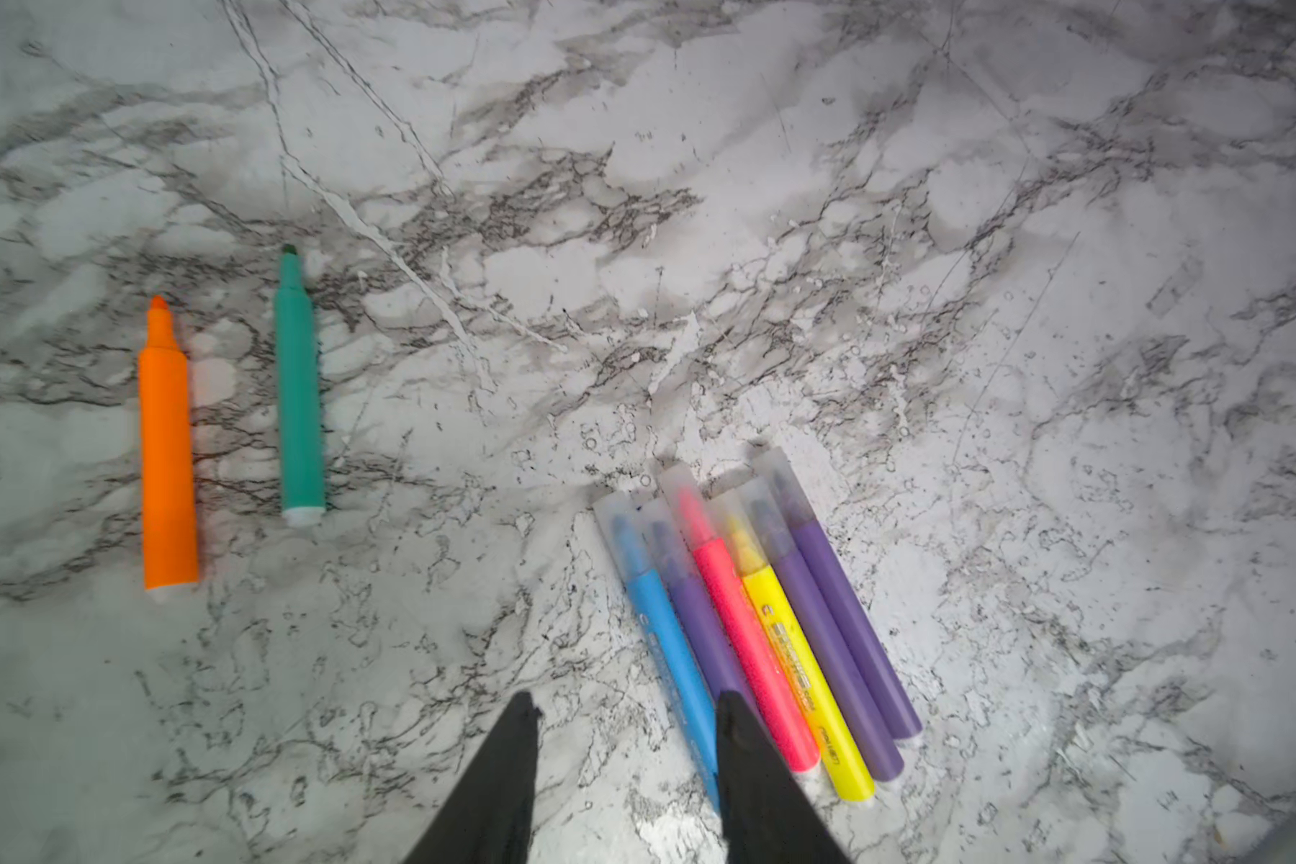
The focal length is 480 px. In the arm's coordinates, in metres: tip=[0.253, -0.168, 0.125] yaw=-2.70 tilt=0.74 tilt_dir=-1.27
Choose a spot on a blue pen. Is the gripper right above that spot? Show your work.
Blue pen: at (616, 517)
Going straight down, the gripper lands at: (587, 640)
Error right in the image ≈ 0.012 m
Error up in the image ≈ 0.049 m
Image right, in the arm's axes = (cos(yaw), sin(yaw)) = (cos(-2.70), sin(-2.70)) = (-0.904, -0.427)
Image up, in the arm's axes = (-sin(yaw), cos(yaw)) = (0.427, -0.904)
Move = error right × image right + error up × image up = 0.012 × (-0.904, -0.427) + 0.049 × (0.427, -0.904) = (0.010, -0.049) m
Target = tip + move = (0.253, -0.168) + (0.010, -0.049) = (0.263, -0.217) m
Distance to move = √(0.010² + (-0.049)²) = 0.050 m
Lined up (within 0.02 m)? 0.050 ≥ 0.02, so no
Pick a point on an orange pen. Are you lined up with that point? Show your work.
Orange pen: at (165, 430)
Going straight down, the gripper lands at: (587, 640)
Error right in the image ≈ -0.173 m
Error up in the image ≈ 0.079 m
Image right, in the arm's axes = (cos(yaw), sin(yaw)) = (cos(-2.70), sin(-2.70)) = (-0.904, -0.427)
Image up, in the arm's axes = (-sin(yaw), cos(yaw)) = (0.427, -0.904)
Move = error right × image right + error up × image up = -0.173 × (-0.904, -0.427) + 0.079 × (0.427, -0.904) = (0.190, 0.002) m
Target = tip + move = (0.253, -0.168) + (0.190, 0.002) = (0.443, -0.166) m
Distance to move = √(0.190² + 0.002²) = 0.190 m
Lined up (within 0.02 m)? 0.190 ≥ 0.02, so no
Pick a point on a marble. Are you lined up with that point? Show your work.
Marble: at (909, 241)
Going straight down, the gripper lands at: (587, 640)
Error right in the image ≈ 0.184 m
Error up in the image ≈ 0.200 m
Image right, in the arm's axes = (cos(yaw), sin(yaw)) = (cos(-2.70), sin(-2.70)) = (-0.904, -0.427)
Image up, in the arm's axes = (-sin(yaw), cos(yaw)) = (0.427, -0.904)
Move = error right × image right + error up × image up = 0.184 × (-0.904, -0.427) + 0.200 × (0.427, -0.904) = (-0.081, -0.259) m
Target = tip + move = (0.253, -0.168) + (-0.081, -0.259) = (0.172, -0.427) m
Distance to move = √((-0.081)² + (-0.259)²) = 0.271 m
Lined up (within 0.02 m)? 0.271 ≥ 0.02, so no
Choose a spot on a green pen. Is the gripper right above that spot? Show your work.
Green pen: at (295, 325)
Going straight down, the gripper lands at: (587, 640)
Error right in the image ≈ -0.130 m
Error up in the image ≈ 0.126 m
Image right, in the arm's axes = (cos(yaw), sin(yaw)) = (cos(-2.70), sin(-2.70)) = (-0.904, -0.427)
Image up, in the arm's axes = (-sin(yaw), cos(yaw)) = (0.427, -0.904)
Move = error right × image right + error up × image up = -0.130 × (-0.904, -0.427) + 0.126 × (0.427, -0.904) = (0.171, -0.058) m
Target = tip + move = (0.253, -0.168) + (0.171, -0.058) = (0.424, -0.226) m
Distance to move = √(0.171² + (-0.058)²) = 0.181 m
Lined up (within 0.02 m)? 0.181 ≥ 0.02, so no
